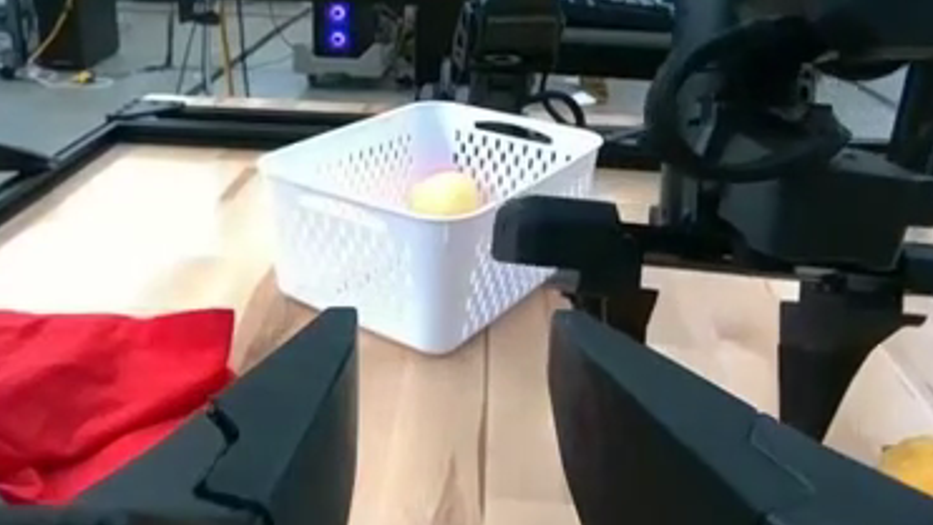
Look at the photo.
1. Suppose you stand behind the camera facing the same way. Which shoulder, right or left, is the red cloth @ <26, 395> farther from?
right
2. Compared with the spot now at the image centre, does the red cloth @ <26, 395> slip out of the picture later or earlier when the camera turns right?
earlier
